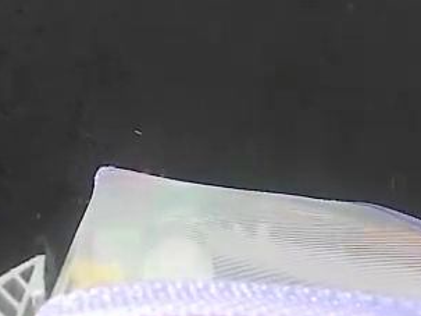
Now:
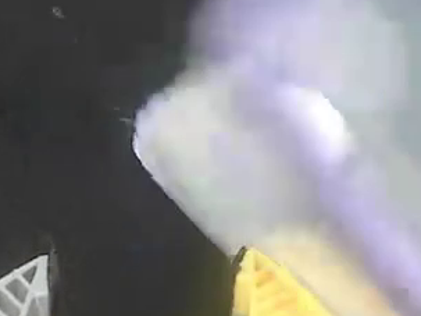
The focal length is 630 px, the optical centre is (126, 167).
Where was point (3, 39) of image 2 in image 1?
[97, 145]
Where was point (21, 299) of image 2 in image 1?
on the gripper
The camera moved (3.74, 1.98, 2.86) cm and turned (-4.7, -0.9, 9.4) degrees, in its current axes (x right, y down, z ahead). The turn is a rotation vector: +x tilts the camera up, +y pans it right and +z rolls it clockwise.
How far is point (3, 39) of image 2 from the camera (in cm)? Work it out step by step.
Same point in image 1: (97, 145)
Lens distortion: small
Without the rotation = (97, 145) rotated by (4.7, 0.9, -9.4) degrees = (99, 98)
Disparity in x = 99 - 3 = 96 px
Pixels from centre = 99 - 126 = -27 px
Depth = (focal length * move right - pixels from centre * move ahead) / disparity = (630 * 3.74 - (-27) * 2.86) / 96 = (2356.2 - (-77.22)) / 96 = 2433.42 / 96 = 25.3 cm
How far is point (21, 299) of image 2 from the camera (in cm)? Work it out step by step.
Same point in image 1: it moves with the camera, so can't triangulate
Depth by eye ~ 12.3 cm
